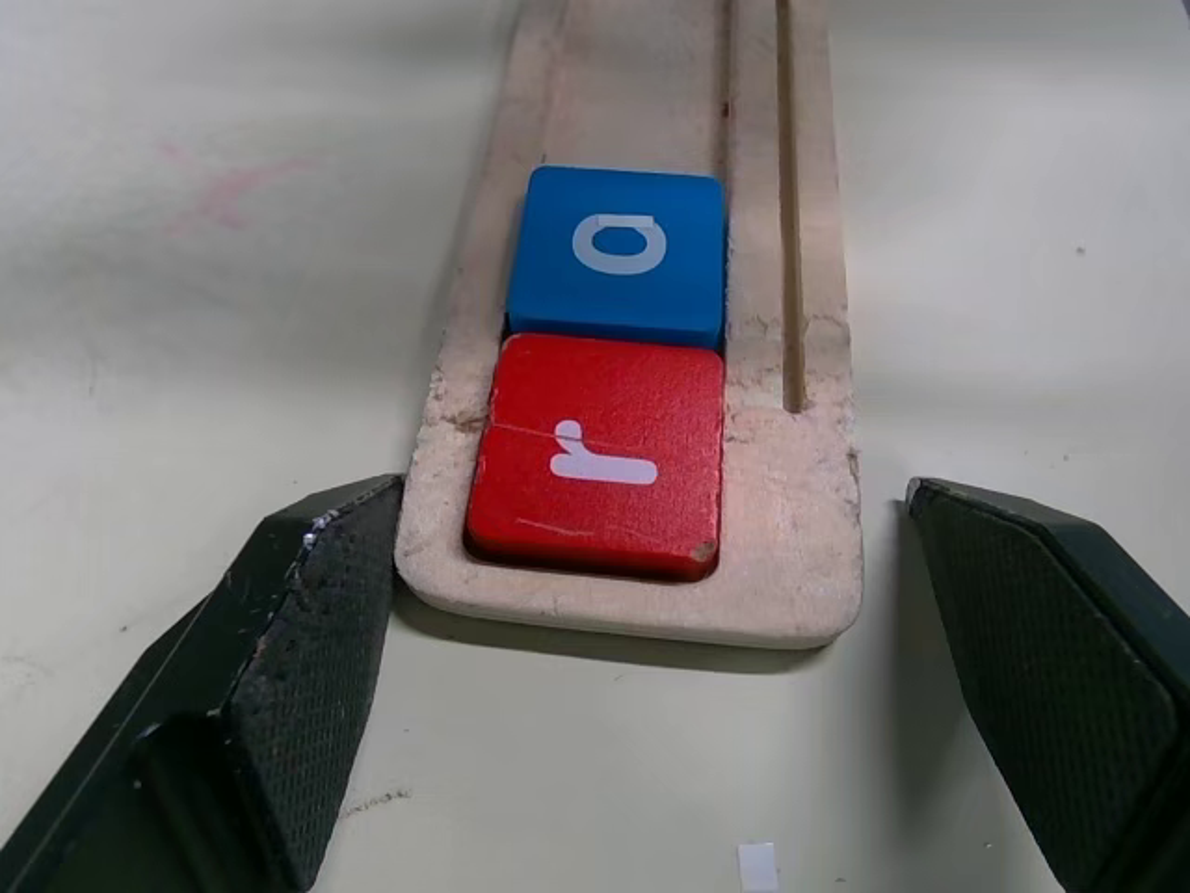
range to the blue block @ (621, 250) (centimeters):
10.7
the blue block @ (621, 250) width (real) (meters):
0.030
